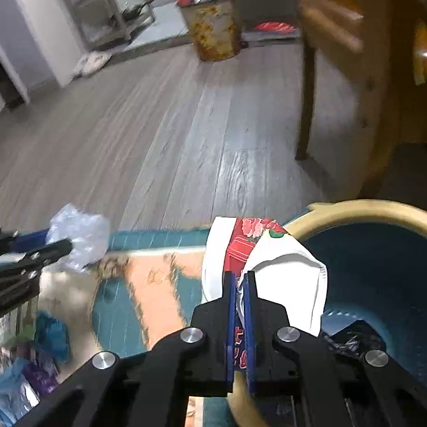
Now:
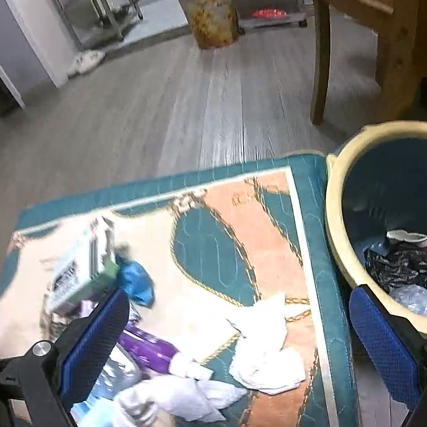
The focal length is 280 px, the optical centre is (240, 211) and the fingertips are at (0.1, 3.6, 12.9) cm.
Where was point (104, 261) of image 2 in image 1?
[24, 324]
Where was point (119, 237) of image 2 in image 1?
[53, 289]
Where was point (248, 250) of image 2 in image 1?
[151, 335]
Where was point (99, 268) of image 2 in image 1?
[20, 329]
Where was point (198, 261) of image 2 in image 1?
[108, 334]
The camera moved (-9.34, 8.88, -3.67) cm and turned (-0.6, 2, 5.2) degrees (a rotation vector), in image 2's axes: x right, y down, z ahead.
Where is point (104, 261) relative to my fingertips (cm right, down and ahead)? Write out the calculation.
Match in image 1: (24, 324)
Lens distortion: too large to triangulate
Depth by eye ~ 23.8 cm
Right of the camera ~ -12.7 cm
Down from the camera ~ 4.7 cm
From the fingertips = (right, down, depth) - fingertips = (-12.7, 4.7, 23.8) - (0.1, 3.6, 12.9) = (-12.8, 1.1, 10.9) cm
Would the fingertips close on that exact spot? no
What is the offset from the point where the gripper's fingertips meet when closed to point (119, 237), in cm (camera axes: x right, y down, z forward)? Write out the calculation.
Match in image 1: (53, 289)
Lens distortion: too large to triangulate
Depth by eye ~ 32.8 cm
Right of the camera ~ -15.2 cm
Down from the camera ~ 3.2 cm
From the fingertips = (right, down, depth) - fingertips = (-15.2, 3.2, 32.8) - (0.1, 3.6, 12.9) = (-15.3, -0.4, 19.9) cm
Would the fingertips close on that exact spot? no
